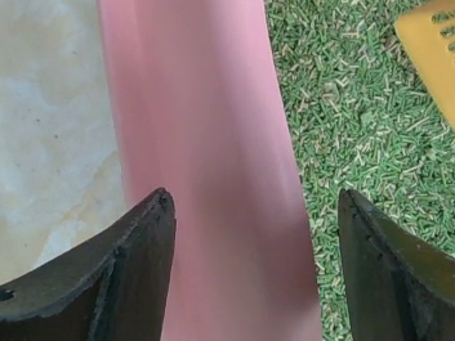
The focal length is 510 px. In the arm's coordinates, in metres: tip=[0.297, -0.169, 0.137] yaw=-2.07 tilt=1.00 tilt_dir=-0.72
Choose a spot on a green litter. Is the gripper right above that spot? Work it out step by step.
Green litter: pixel (369, 130)
Where the gripper would land: (257, 203)
Offset right in the picture ≈ 0.093 m
Offset up in the picture ≈ 0.035 m
Picture right, in the arm's axes = (cos(yaw), sin(yaw)) = (cos(-2.07), sin(-2.07)) = (-0.479, -0.878)
Picture up, in the arm's axes = (-sin(yaw), cos(yaw)) = (0.878, -0.479)
Move = offset right × picture right + offset up × picture up = 0.093 × (-0.479, -0.878) + 0.035 × (0.878, -0.479) = (-0.014, -0.098) m
Goal = tip + move = (0.297, -0.169) + (-0.014, -0.098) = (0.283, -0.267) m
Length of the move = √((-0.014)² + (-0.098)²) = 0.099 m
Lined up (within 0.02 m)? 0.099 ≥ 0.02, so no
